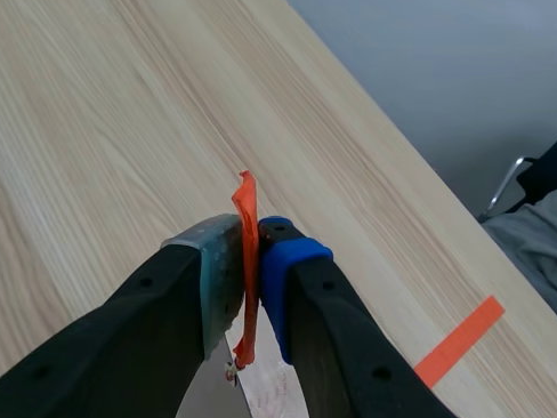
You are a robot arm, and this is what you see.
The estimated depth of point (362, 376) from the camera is 0.065 m.
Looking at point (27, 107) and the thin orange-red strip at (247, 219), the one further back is point (27, 107).
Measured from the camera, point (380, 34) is 0.747 m away.
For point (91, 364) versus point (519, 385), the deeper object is point (519, 385).
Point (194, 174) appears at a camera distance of 0.364 m.
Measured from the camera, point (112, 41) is 0.411 m away.
